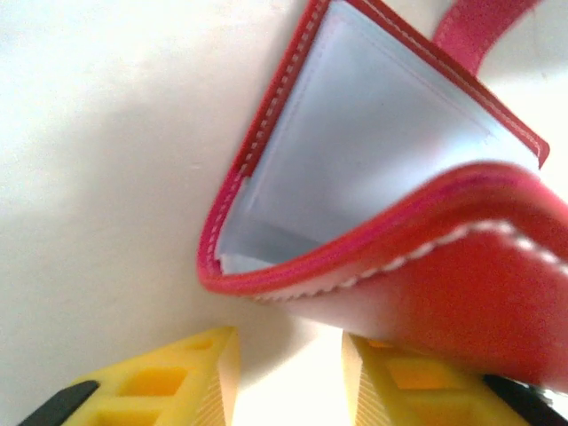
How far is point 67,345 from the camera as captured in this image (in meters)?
0.083

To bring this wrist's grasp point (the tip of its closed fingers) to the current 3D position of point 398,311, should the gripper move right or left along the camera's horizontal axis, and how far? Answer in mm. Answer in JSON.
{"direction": "right", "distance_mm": 17}

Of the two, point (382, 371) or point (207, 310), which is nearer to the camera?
point (382, 371)

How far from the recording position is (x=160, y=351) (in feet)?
0.248

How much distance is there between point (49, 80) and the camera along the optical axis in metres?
0.074

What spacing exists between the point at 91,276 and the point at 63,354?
2.0 cm

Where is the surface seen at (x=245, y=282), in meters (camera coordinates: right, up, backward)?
(-0.008, -0.015, -0.075)

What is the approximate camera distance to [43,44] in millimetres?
73

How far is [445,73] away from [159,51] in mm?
83

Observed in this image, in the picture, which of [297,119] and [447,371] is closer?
[447,371]

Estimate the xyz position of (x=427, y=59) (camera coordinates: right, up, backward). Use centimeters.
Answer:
(4.3, 4.6, -10.4)

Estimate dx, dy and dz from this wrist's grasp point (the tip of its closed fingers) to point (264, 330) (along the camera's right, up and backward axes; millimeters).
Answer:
(-8, 0, -8)

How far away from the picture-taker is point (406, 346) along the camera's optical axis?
0.065 m

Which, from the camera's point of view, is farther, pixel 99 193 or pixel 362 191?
pixel 362 191

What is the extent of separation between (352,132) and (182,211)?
5.1 centimetres

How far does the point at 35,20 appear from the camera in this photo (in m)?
0.072

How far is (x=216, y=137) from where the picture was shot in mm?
89

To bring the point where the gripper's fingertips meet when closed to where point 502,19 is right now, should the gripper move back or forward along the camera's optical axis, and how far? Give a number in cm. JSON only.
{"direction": "forward", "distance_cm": 2.5}

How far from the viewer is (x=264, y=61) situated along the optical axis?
91 millimetres

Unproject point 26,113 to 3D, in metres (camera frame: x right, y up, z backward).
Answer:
(-0.055, 0.021, -0.074)

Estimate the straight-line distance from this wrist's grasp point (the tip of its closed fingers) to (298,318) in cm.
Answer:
1.3

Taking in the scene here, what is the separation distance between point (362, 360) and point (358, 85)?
0.071 metres

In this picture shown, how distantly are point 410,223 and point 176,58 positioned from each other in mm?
68

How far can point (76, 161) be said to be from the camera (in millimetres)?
78

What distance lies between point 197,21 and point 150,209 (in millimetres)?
47
